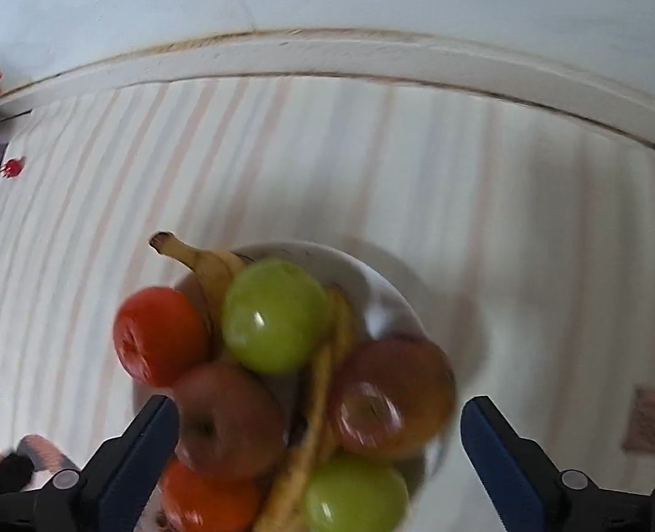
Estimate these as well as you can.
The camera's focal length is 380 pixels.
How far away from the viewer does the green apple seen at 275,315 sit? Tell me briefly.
17.9 cm from the camera.
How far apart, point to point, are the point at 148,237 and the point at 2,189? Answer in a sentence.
The distance is about 34.8 cm.
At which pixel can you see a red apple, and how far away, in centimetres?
229,419, 16.0 cm
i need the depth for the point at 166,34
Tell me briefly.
Maybe 30.1 cm.
